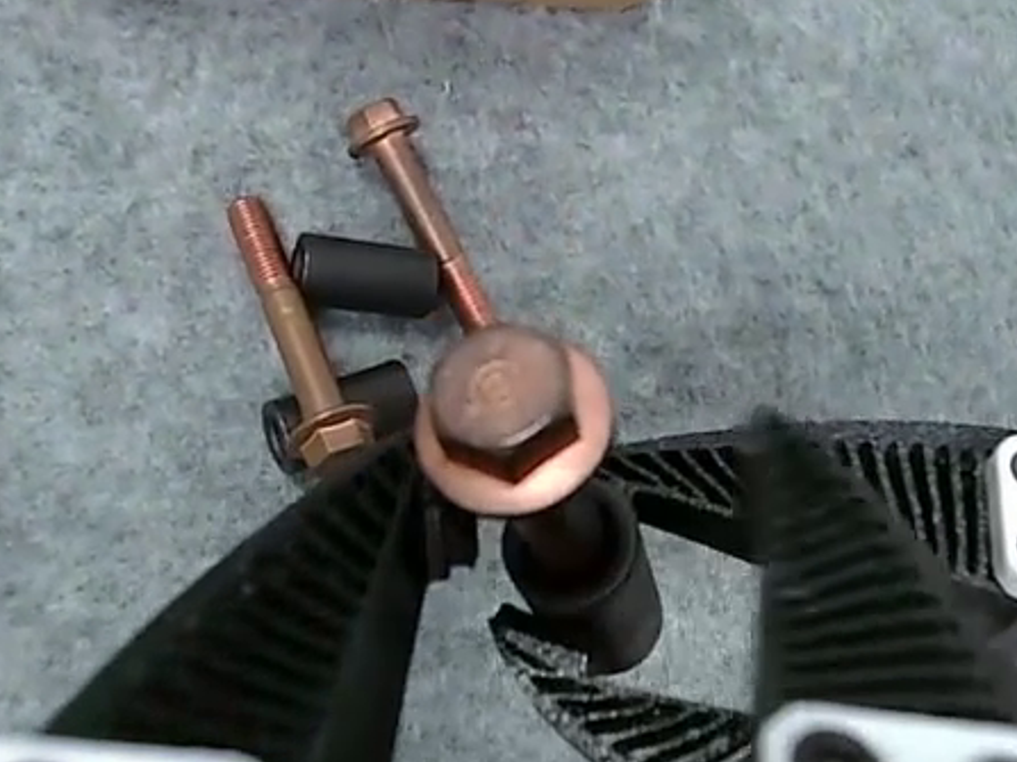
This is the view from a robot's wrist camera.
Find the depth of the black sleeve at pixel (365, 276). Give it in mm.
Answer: Around 247 mm.
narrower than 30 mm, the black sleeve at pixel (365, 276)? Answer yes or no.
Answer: Yes.
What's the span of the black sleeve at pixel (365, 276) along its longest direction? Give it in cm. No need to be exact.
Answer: Around 4 cm.
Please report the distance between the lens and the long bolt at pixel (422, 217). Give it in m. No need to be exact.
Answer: Around 0.26 m.
